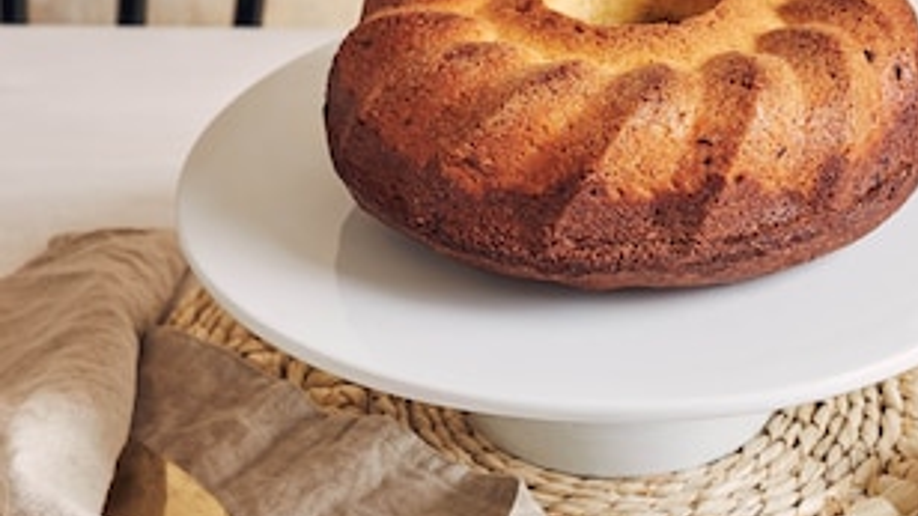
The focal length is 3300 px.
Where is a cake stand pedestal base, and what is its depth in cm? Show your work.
Pixel: (621, 442)
Opposite edges: (493, 442), (758, 430)
Apparent size = sqrt((758 - 493)^2 + (442 - 430)^2) = 265 px
Real size ≈ 10.1 cm
Depth = focal length * real size / apparent size = 3300 * 10.1 / 265 = 125.8 cm
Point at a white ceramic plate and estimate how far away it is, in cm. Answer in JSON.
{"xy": [627, 335], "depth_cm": 119.2}
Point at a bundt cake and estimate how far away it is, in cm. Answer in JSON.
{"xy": [630, 102], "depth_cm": 119.8}
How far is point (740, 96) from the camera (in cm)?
120.7
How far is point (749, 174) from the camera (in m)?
1.196
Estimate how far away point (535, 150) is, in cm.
119.6
